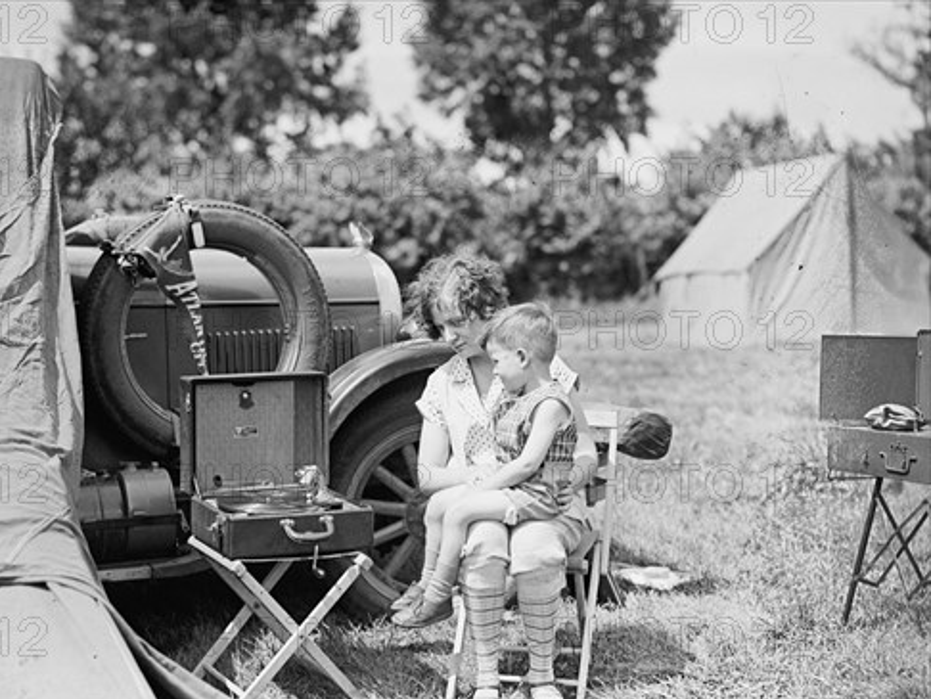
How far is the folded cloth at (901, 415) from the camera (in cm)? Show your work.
Edge pixels: (866, 424), (930, 424)
Physical size ≈ 25.2 cm
Apparent size = 930 - 866 = 64 px
Focal length ≈ 1410 px
Distance from the camera = focal length × physical size / apparent size = 1410 × 25.2 / 64 = 555.2 cm
